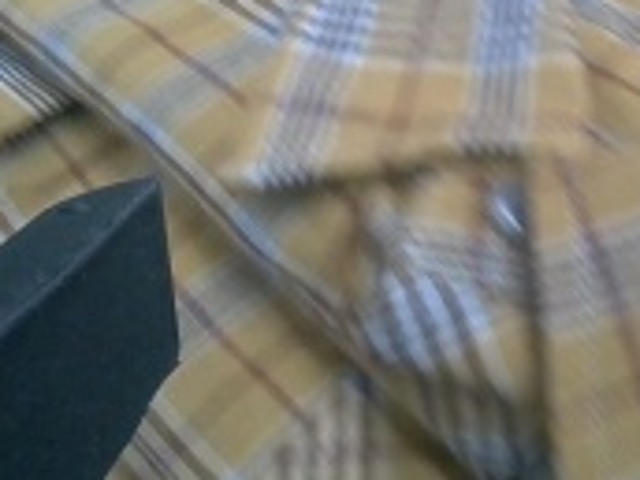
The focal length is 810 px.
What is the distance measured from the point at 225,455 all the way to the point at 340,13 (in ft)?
0.267

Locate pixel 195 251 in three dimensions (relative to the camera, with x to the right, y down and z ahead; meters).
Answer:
(-0.022, 0.002, 0.156)

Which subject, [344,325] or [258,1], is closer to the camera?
[344,325]

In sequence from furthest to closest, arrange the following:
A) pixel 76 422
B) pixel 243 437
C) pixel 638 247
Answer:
pixel 243 437
pixel 638 247
pixel 76 422

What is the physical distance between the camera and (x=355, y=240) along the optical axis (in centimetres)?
12.8

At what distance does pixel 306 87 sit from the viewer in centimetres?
14.2

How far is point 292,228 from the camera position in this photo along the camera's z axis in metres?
0.133

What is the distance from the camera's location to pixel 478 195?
0.409ft

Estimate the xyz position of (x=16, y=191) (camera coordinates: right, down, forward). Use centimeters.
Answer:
(-5.9, -1.0, 17.3)

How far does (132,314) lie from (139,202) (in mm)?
12

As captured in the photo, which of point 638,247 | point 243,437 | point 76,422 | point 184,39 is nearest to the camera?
point 76,422

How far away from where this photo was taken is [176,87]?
0.153 m

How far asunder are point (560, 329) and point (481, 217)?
0.021 meters

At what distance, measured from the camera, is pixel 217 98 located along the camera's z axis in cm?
14.9

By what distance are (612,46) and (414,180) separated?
0.063 meters

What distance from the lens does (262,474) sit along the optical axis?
13.7 cm

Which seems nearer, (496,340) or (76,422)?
(76,422)

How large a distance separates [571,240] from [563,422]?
26mm

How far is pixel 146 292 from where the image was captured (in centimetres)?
9.1

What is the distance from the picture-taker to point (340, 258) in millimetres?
130

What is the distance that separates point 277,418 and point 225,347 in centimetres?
1.6

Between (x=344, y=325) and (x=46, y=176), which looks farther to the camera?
(x=46, y=176)

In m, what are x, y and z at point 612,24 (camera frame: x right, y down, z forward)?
(0.062, -0.046, 0.162)
